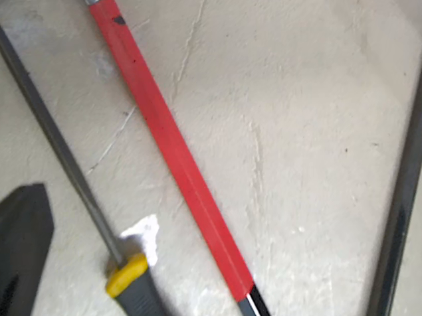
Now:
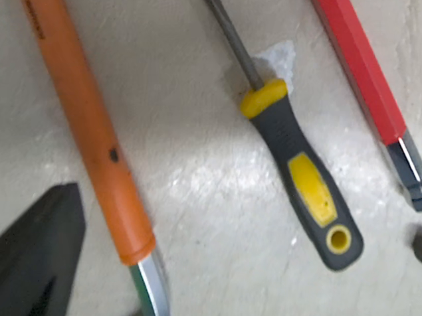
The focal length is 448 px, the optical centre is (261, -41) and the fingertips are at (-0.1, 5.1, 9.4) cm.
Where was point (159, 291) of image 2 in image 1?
out of view
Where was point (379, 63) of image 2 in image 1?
[229, 226]
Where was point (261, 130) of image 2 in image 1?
[124, 307]
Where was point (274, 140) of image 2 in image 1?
[135, 315]
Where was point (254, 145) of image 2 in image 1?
out of view
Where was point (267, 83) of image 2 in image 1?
[130, 261]
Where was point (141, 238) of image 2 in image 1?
out of view
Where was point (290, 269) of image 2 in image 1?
out of view
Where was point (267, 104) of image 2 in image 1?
[129, 282]
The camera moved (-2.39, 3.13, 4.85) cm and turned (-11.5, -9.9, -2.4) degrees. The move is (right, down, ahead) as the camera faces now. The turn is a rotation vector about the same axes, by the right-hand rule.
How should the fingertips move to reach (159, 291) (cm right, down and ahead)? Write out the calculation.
Same point in image 1: out of view, so can't triangulate
Depth by eye ≈ 13.9 cm
Right of the camera ≈ -3.2 cm
Down from the camera ≈ 9.7 cm
From the fingertips = (right, down, depth) - fingertips = (-3.2, 9.7, 13.9) - (-0.1, 5.1, 9.4) = (-3.1, 4.6, 4.5) cm
Between the fingers? no
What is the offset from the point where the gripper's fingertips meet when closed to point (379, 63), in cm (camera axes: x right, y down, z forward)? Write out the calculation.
Same point in image 1: (229, 226)
Lens distortion: small
Corrected for the turn = (229, 226) rotated by (11.5, 9.9, 2.4) degrees = (298, 116)
Disparity in x = 298 - 379 = -81 px
Pixels from centre = 298 - 261 = 37 px
Depth = (focal length × move right - pixels from centre × move ahead) / disparity = (448 × (-2.39) - 37 × 4.85) / (-81) = (-1070.72 - 179.45) / (-81) = -1250.17 / (-81) = 15.4 cm
Right of the camera ≈ 4.1 cm
Down from the camera ≈ 3.4 cm
From the fingertips = (right, down, depth) - fingertips = (4.1, 3.4, 15.4) - (-0.1, 5.1, 9.4) = (4.2, -1.7, 6.0) cm
Between the fingers? no
